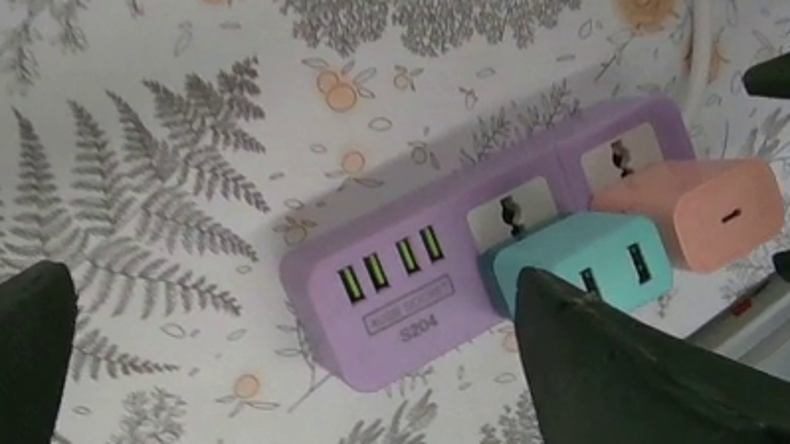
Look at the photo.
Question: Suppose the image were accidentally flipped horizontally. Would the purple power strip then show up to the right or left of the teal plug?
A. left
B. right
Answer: B

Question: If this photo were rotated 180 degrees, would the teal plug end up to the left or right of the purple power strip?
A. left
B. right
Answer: A

